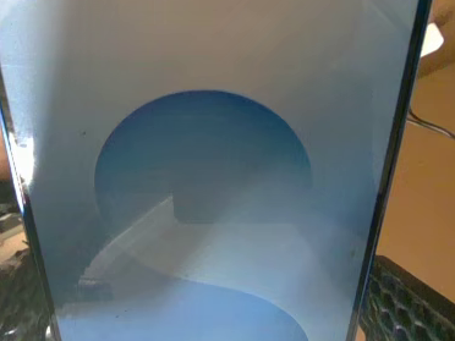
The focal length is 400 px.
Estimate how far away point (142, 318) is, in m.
0.093
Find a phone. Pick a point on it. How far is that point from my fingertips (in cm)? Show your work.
Where the fingertips would meet: pixel (209, 274), depth ≈ 9.5 cm
Phone: pixel (203, 39), depth ≈ 6.6 cm
Ahead = object depth - fingertip depth = 6.6 - 9.5 = -2.9 cm
Right of the fingertips ≈ -0.1 cm
Down from the fingertips ≈ -4.9 cm
Distance = sqrt(ahead^2 + right^2 + down^2) = sqrt((-2.9)^2 + (-0.1)^2 + (-4.9)^2) = 5.7 cm
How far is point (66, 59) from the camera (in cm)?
6.7
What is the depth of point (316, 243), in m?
0.085
